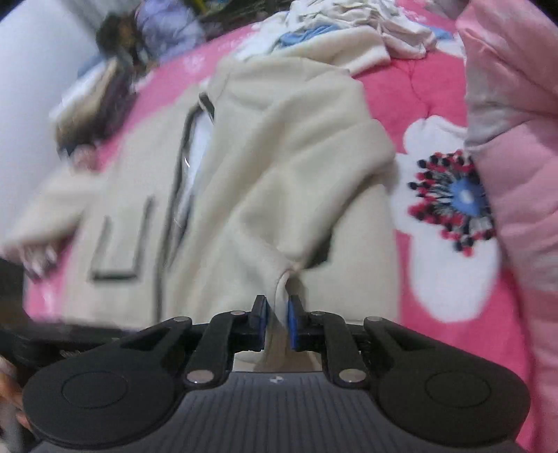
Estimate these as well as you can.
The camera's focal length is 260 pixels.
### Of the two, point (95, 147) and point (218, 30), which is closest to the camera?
point (95, 147)

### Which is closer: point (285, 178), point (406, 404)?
point (406, 404)

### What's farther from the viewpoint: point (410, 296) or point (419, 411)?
point (410, 296)

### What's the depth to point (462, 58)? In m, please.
around 0.286 m

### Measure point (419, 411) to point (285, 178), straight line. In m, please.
around 0.193 m

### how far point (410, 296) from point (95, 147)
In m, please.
around 0.780 m

